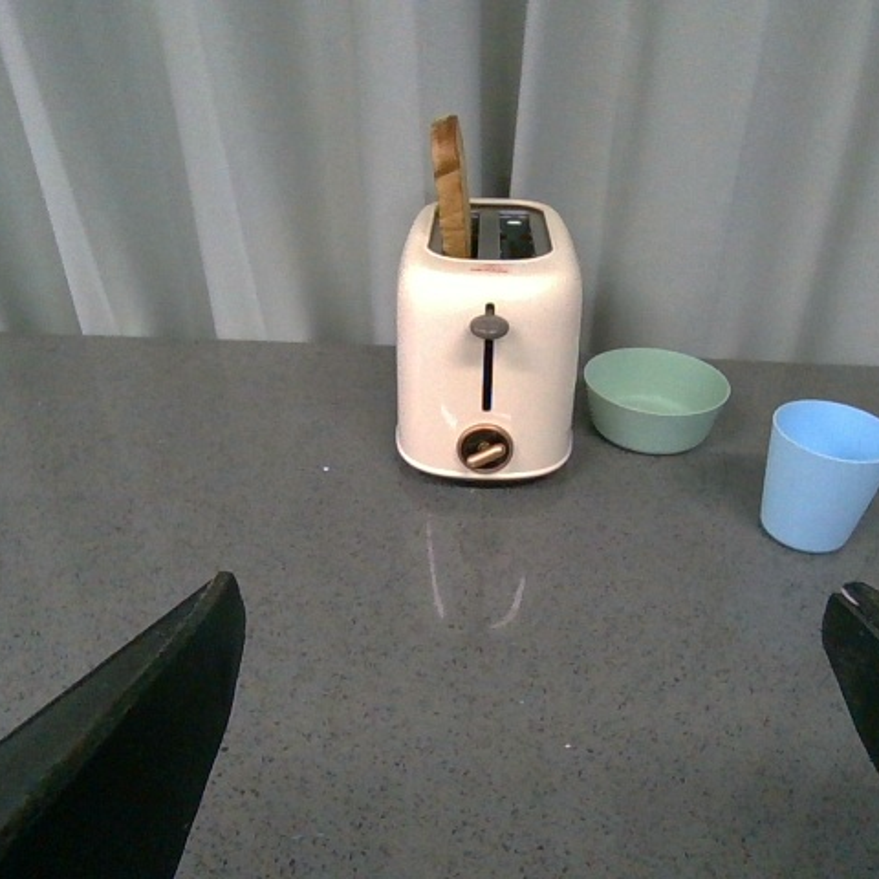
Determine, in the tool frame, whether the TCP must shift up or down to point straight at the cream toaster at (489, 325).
Down.
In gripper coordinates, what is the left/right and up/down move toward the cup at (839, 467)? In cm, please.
Right 22.4 cm, then down 16.4 cm.
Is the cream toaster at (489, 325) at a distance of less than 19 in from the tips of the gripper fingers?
Yep.
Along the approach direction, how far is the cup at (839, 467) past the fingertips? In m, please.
Approximately 0.305 m.
